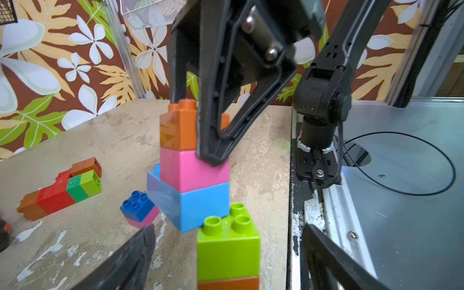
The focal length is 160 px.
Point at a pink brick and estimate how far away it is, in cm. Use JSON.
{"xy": [187, 173], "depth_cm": 8.1}
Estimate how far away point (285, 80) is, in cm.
10.3
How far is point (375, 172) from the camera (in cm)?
29.6
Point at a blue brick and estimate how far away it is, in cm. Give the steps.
Pixel: (136, 207)
Edge pixels: (128, 199), (147, 214)
Span in pixels = √((147 − 128)² + (214 − 199)²) = 24 px
Physical span ≈ 3.5 cm
Depth = focal length × physical span / span in pixels = 160 × 3.5 / 24 = 23.3 cm
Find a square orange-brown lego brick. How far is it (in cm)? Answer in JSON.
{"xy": [37, 213], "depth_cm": 26.5}
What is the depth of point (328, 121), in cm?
28.4
